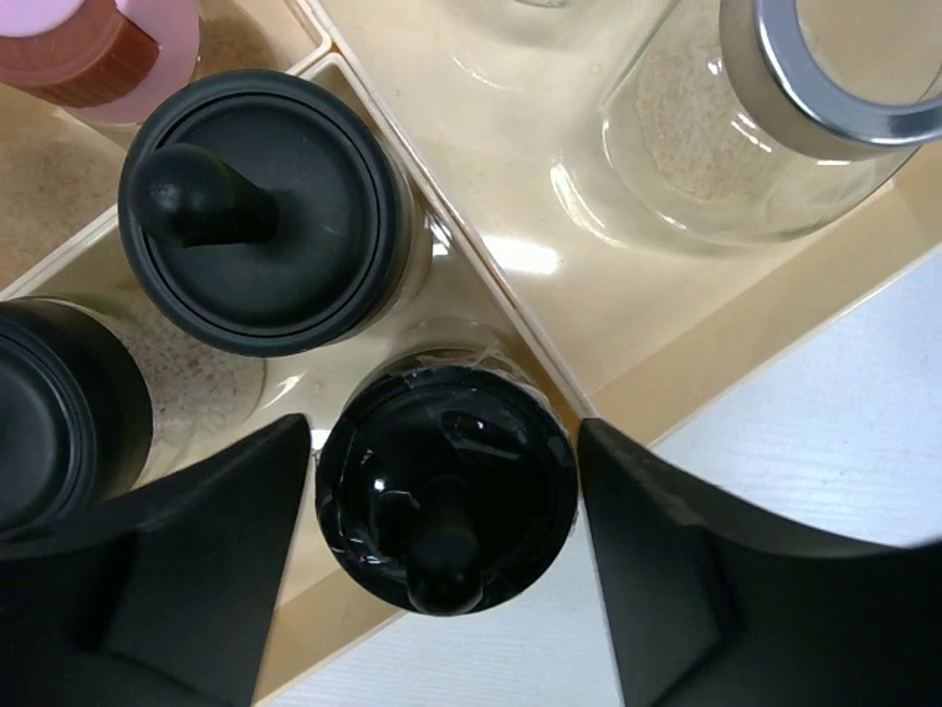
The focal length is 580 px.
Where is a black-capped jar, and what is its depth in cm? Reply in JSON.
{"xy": [446, 501], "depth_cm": 11.1}
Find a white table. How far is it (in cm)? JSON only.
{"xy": [824, 442], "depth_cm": 25.1}
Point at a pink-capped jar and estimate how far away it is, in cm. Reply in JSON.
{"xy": [111, 52], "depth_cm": 12.3}
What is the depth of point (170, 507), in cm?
8.7
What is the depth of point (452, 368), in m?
0.128
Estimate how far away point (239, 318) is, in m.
0.126
